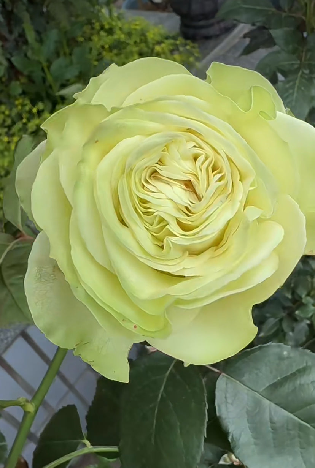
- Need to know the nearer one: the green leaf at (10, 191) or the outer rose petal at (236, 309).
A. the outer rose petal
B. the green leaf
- A.
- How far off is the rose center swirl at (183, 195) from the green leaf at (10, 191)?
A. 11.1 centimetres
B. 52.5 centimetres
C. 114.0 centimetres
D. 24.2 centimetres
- A.
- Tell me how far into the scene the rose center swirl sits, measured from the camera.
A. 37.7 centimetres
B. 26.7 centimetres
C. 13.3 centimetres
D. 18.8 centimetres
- B.
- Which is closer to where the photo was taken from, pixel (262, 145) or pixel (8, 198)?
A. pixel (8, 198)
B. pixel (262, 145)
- B.
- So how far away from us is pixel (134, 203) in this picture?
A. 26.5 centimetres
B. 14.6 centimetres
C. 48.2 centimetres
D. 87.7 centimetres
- A.
